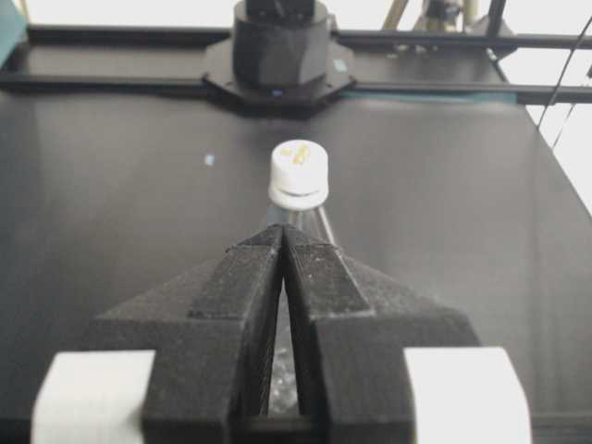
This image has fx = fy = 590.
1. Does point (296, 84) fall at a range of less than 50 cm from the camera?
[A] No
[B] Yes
[A] No
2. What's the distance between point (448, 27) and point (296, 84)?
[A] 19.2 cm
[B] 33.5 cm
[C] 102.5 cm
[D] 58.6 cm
[B] 33.5 cm
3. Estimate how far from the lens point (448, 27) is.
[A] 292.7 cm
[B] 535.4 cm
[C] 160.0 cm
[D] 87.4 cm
[D] 87.4 cm
